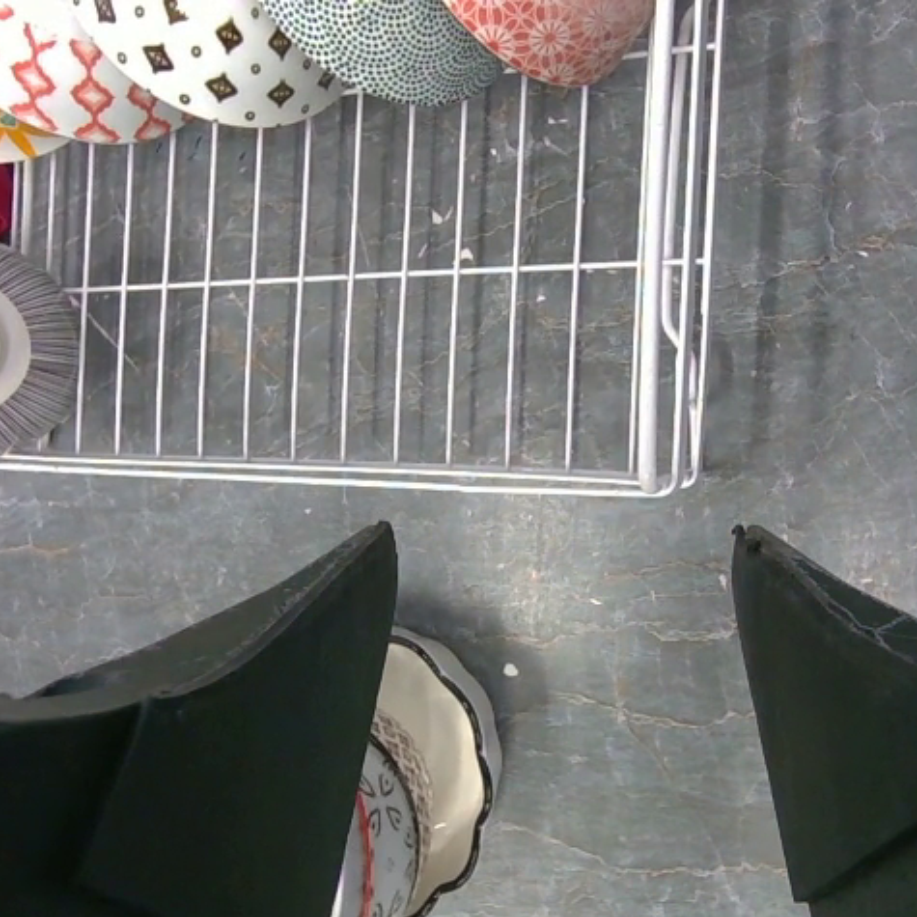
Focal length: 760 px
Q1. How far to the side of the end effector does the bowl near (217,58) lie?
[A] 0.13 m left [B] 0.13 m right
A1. [A]

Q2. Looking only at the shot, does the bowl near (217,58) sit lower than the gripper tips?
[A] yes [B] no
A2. [B]

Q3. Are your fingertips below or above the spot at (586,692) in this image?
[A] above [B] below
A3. [A]

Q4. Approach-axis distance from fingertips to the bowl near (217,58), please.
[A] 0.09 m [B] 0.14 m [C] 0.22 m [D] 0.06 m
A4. [C]

